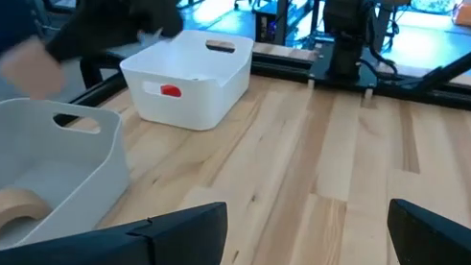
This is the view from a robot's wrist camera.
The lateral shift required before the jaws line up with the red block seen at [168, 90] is 16 centimetres to the left.
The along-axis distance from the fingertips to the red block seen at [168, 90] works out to 33 centimetres.
